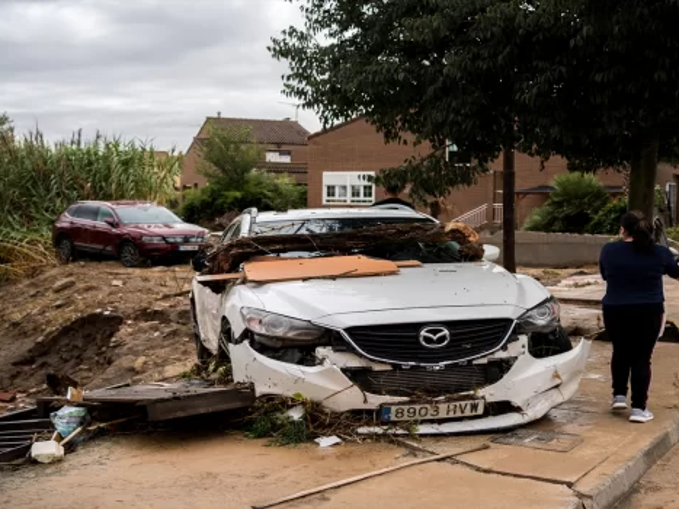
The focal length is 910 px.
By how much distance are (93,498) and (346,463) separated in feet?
4.62

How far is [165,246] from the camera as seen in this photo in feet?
69.5

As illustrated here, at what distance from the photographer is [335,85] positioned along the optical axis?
11.6m

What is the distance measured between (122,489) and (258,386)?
1.24m

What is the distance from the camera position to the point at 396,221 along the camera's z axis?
324 inches

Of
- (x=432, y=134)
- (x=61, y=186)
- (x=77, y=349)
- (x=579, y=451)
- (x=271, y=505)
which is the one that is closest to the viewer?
(x=271, y=505)

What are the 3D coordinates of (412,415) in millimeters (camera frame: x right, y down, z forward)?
(454, 1004, 5672)

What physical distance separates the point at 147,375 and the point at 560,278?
1198cm

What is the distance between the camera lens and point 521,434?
19.4ft

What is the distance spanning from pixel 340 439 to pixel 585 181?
31.3 meters

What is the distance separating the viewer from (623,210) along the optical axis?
107 feet

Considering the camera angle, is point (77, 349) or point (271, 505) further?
point (77, 349)

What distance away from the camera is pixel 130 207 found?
21.9 meters

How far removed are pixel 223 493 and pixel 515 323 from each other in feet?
7.33

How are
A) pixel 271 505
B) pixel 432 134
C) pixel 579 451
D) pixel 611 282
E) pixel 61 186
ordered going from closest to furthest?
1. pixel 271 505
2. pixel 579 451
3. pixel 611 282
4. pixel 432 134
5. pixel 61 186

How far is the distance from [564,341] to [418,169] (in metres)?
5.31

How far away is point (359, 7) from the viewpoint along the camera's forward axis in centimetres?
1149

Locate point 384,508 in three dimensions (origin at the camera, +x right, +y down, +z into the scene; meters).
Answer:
(0.22, 1.25, 4.49)

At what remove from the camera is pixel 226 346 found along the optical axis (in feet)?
21.6

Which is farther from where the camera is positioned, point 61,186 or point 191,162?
point 191,162

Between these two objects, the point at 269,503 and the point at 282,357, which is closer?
the point at 269,503

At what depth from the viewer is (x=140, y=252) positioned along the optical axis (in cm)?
2130

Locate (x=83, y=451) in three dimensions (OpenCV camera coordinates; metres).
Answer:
(-1.59, 1.22, 5.74)
